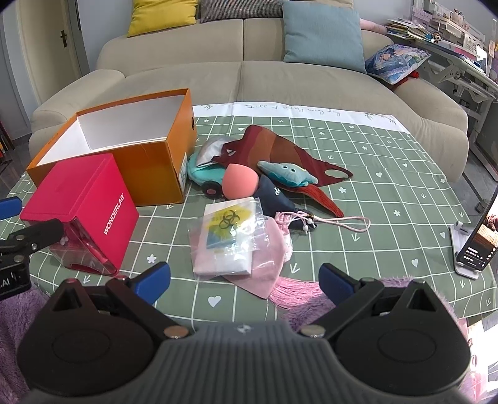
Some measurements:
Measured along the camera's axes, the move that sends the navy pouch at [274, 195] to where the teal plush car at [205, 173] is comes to 0.10 m to the left, 0.04 m up and 0.06 m forward.
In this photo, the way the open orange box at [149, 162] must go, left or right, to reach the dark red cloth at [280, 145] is right.
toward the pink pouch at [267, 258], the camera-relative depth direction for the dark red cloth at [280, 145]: closer
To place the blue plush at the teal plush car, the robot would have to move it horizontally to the left in the image.
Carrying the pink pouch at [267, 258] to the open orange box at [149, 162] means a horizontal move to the left in the frame.
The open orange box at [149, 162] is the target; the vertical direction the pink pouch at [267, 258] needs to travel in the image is up.
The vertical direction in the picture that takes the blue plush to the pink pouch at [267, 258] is down.
